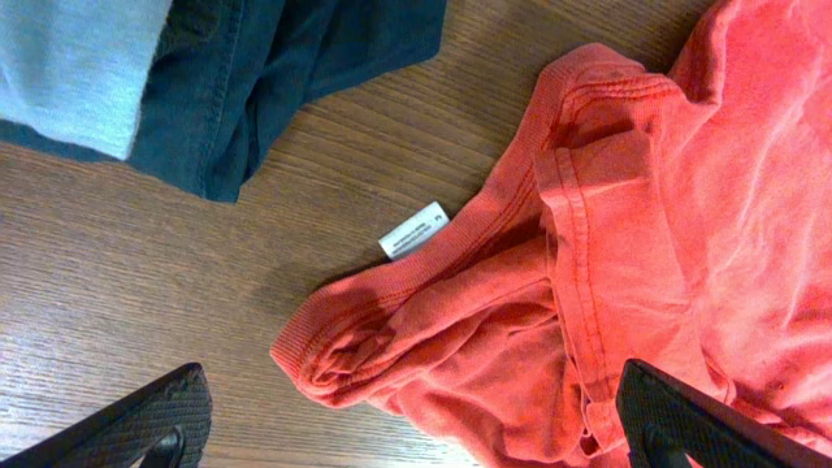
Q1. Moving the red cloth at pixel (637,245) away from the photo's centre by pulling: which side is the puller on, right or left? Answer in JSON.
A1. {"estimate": "right"}

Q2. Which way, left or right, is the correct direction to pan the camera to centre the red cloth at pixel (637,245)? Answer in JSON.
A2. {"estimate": "right"}

